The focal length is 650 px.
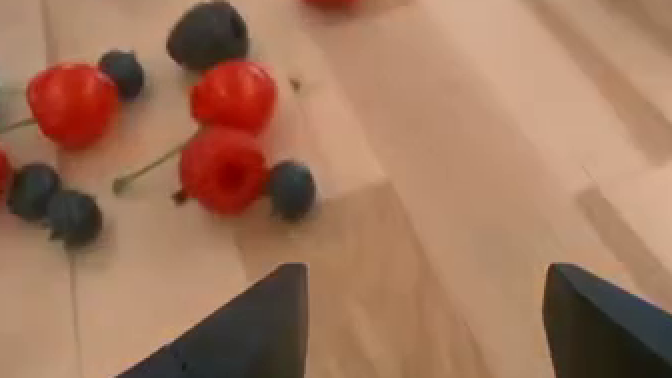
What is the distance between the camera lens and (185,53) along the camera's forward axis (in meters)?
0.21

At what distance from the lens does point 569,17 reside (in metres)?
0.23

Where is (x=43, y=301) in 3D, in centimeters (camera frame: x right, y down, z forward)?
(-7.4, 2.9, 17.0)

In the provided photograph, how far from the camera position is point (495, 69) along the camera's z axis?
0.690 ft

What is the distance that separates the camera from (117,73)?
209 mm

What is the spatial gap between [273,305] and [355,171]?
0.10 metres

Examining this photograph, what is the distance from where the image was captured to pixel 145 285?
17.0 centimetres

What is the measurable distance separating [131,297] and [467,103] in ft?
0.37

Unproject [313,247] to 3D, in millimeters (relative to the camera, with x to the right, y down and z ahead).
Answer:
(-6, 15, 173)

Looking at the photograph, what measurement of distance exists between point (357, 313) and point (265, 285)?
6.8 centimetres

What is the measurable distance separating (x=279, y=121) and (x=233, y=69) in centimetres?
2.2

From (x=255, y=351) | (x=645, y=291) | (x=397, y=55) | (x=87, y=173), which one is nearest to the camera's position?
(x=255, y=351)

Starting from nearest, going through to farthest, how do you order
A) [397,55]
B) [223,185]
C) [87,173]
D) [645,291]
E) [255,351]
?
[255,351] < [645,291] < [223,185] < [87,173] < [397,55]

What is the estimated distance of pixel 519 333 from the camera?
15.2 cm

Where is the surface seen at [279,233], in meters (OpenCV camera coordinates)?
(-0.015, 0.012, 0.177)

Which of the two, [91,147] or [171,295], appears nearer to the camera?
[171,295]

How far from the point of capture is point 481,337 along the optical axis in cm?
15.2

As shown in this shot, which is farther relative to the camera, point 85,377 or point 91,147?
point 91,147

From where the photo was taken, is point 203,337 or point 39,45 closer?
point 203,337

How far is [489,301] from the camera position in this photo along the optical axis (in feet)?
0.52

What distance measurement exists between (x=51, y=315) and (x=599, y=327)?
0.446ft

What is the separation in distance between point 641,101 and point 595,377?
137 millimetres

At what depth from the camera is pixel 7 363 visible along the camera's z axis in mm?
160
